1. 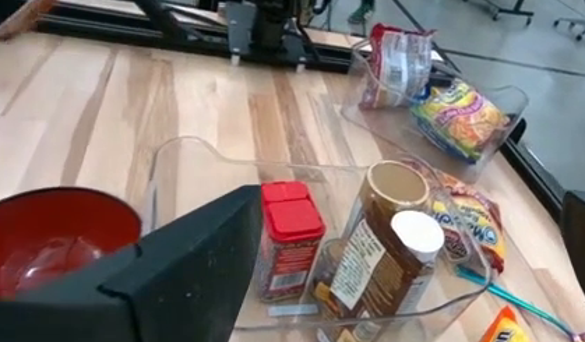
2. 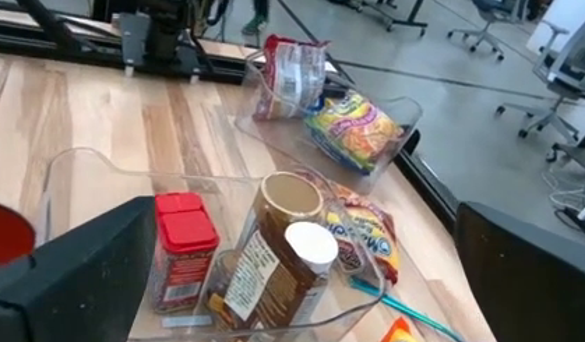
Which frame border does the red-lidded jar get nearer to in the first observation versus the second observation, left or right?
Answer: right
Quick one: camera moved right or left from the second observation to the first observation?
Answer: left
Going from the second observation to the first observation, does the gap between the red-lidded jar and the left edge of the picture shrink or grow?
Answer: grow
